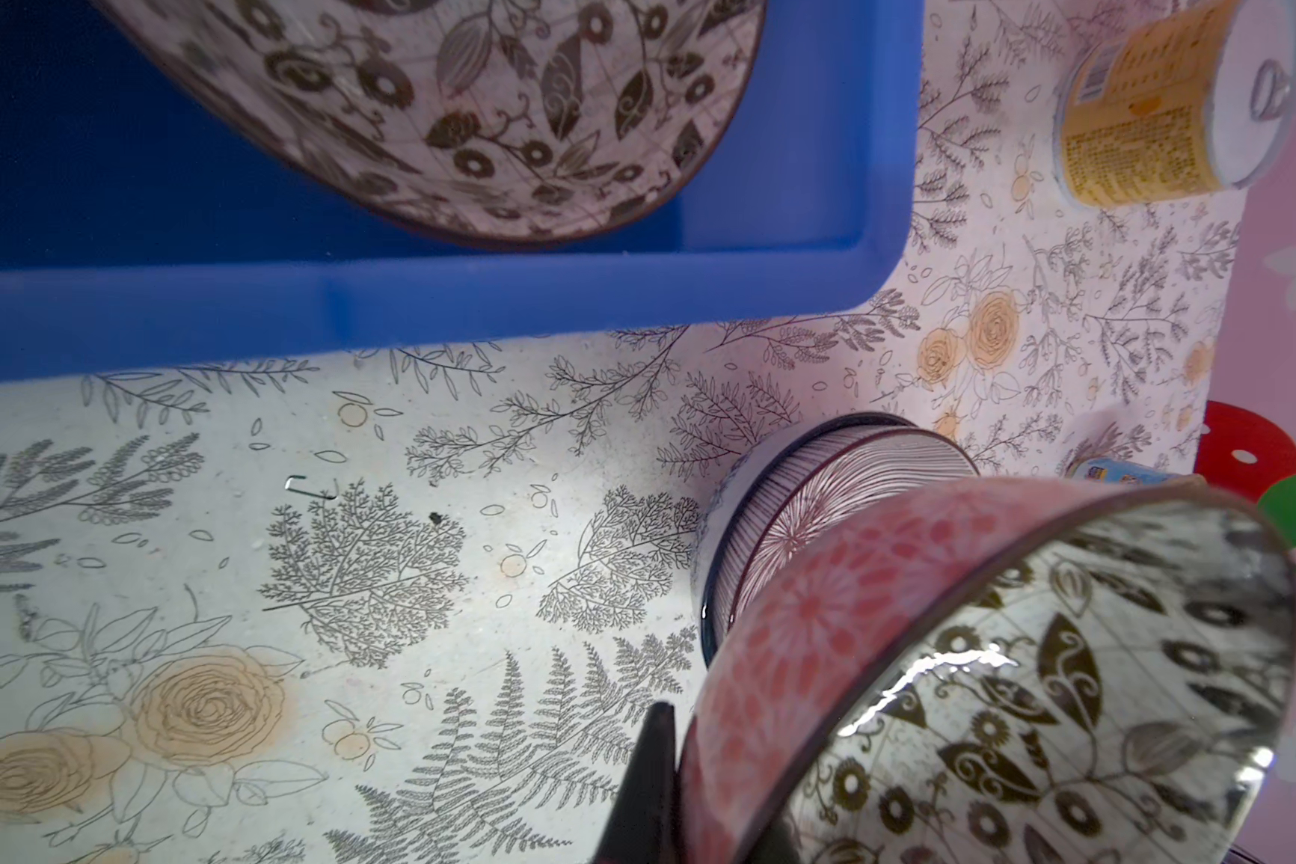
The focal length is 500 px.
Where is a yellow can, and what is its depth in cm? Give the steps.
Position in the image: (1178, 103)
Edge pixels: (1154, 21), (1223, 188)
Size in the image = sqrt((1223 - 1154)**2 + (188 - 21)**2) = 181 px
Physical size ~ 7.6 cm
Depth = focal length * physical size / size in the image = 500 * 7.6 / 181 = 21.0 cm
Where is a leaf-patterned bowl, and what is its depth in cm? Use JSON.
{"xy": [505, 106], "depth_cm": 12.7}
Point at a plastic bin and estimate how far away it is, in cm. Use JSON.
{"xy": [117, 200], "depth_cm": 12.4}
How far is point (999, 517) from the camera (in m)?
0.066
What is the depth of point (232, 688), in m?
0.164
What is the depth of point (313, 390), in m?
0.154
